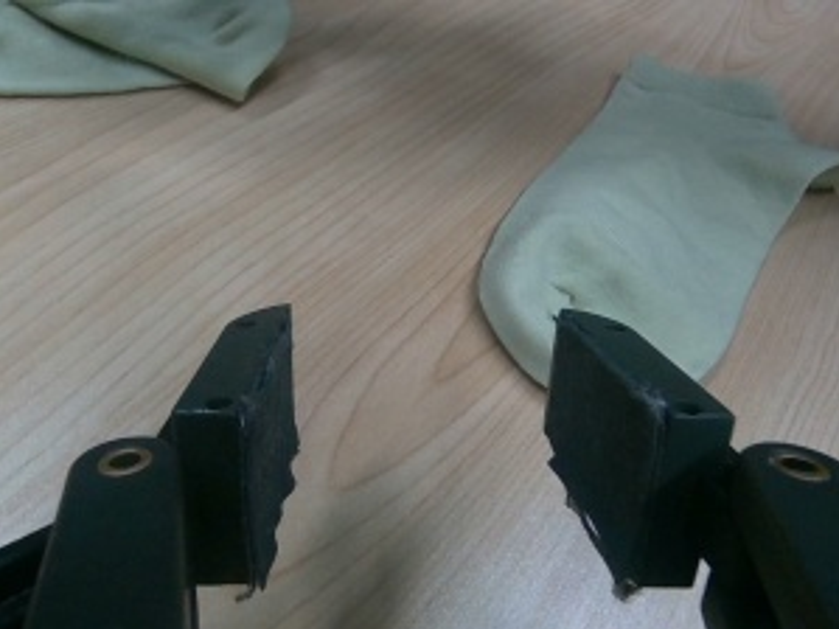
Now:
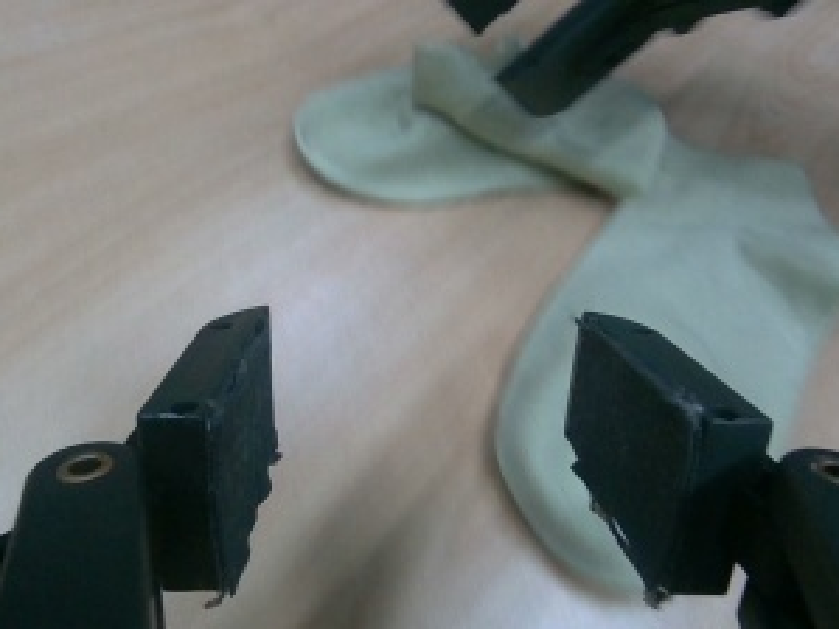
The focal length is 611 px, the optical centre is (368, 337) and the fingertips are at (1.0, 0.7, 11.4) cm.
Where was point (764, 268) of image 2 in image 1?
[728, 164]
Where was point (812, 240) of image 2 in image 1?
[776, 142]
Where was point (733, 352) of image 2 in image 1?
[697, 232]
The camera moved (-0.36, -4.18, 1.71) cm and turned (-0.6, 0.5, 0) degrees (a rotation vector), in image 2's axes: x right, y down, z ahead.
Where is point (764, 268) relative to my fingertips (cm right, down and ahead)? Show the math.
Match in image 1: (728, 164)
Lens distortion: small
Without the rotation = (728, 164) rotated by (0.6, -0.5, 0) degrees = (722, 158)
Parallax in y = 158 − 268 = -110 px
Pixels from centre = 158 − 337 = -179 px
Depth = (focal length × move down − pixels from centre × move ahead) ÷ parallax = (611 × (-4.18) − (-179) × 1.71) ÷ (-110) = (-2553.98 − (-306.09)) ÷ (-110) = -2247.89 ÷ (-110) = 20.4 cm
Right of the camera ≈ 13.4 cm
Down from the camera ≈ -2.3 cm
Offset = (right, down, depth) − fingertips = (13.4, -2.3, 20.4) − (1.0, 0.7, 11.4) = (12.4, -3.0, 9.0) cm
Between the fingers? no
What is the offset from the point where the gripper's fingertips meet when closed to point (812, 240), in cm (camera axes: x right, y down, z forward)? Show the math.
Match in image 1: (776, 142)
Lens distortion: small
Without the rotation = (776, 142) rotated by (0.6, -0.5, 0) degrees = (770, 136)
Parallax in y = 136 − 240 = -104 px
Pixels from centre = 136 − 337 = -201 px
Depth = (focal length × move down − pixels from centre × move ahead) ÷ parallax = (611 × (-4.18) − (-201) × 1.71) ÷ (-104) = (-2553.98 − (-343.71)) ÷ (-104) = -2210.27 ÷ (-104) = 21.3 cm
Right of the camera ≈ 15.7 cm
Down from the camera ≈ -3.4 cm
Offset = (right, down, depth) − fingertips = (15.7, -3.4, 21.3) − (1.0, 0.7, 11.4) = (14.7, -4.1, 9.9) cm
Between the fingers? no
